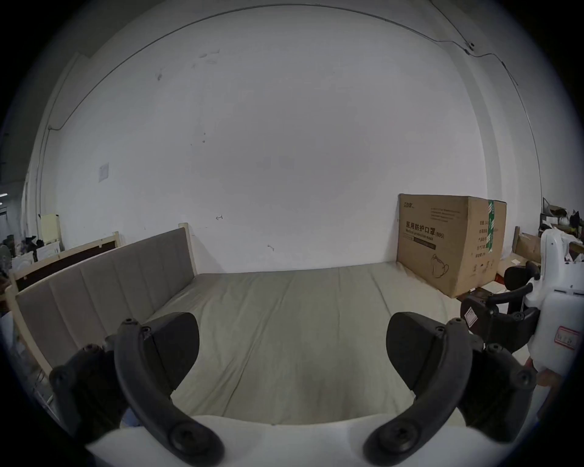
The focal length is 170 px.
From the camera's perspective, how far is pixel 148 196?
103.6cm

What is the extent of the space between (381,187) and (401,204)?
0.200 m

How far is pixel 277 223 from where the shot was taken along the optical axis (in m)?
1.103

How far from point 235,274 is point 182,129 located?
113.1cm

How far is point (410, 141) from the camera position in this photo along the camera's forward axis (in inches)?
38.12

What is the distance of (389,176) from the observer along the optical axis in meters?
1.041

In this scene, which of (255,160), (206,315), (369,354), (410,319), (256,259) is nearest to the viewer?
(410,319)

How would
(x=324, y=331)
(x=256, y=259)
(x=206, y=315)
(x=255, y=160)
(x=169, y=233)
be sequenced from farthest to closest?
1. (x=256, y=259)
2. (x=255, y=160)
3. (x=169, y=233)
4. (x=206, y=315)
5. (x=324, y=331)

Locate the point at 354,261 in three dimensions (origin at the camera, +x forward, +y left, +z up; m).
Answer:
(1.161, -0.435, -0.188)

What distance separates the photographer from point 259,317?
657 millimetres

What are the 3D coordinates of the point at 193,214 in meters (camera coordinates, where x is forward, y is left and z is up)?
(1.080, 0.689, 0.136)

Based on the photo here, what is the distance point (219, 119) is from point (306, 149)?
64.3cm

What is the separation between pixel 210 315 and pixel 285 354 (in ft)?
1.303

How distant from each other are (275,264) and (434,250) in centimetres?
100.0

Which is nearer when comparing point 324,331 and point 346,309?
point 324,331

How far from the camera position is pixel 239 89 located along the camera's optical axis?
89.3cm

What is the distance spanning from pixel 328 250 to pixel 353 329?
0.644 meters

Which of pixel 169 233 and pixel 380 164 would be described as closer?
pixel 169 233

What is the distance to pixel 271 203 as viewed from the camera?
1077 mm

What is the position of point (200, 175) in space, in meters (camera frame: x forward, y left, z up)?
(1.026, 0.619, 0.400)

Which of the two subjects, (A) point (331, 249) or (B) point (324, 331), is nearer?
(B) point (324, 331)

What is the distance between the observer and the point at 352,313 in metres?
0.645

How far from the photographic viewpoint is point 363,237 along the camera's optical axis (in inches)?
44.52
